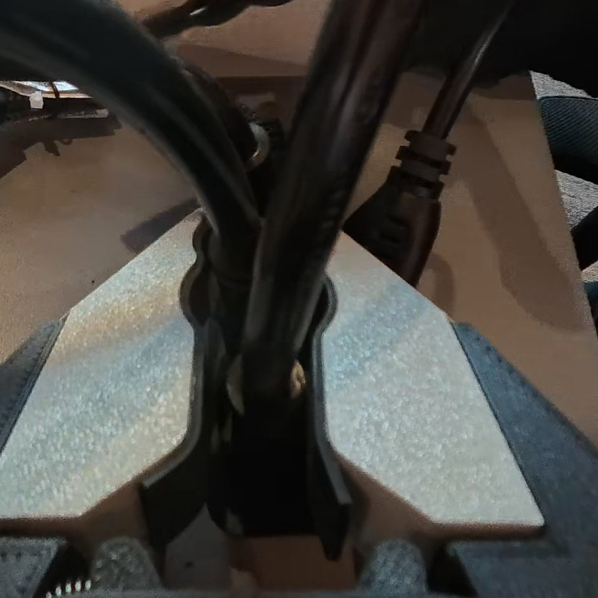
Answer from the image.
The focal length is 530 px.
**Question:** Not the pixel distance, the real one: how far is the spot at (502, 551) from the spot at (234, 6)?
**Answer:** 14.2cm

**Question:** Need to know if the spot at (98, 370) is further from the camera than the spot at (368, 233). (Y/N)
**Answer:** N

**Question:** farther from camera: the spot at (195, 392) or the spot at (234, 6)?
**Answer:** The spot at (234, 6)

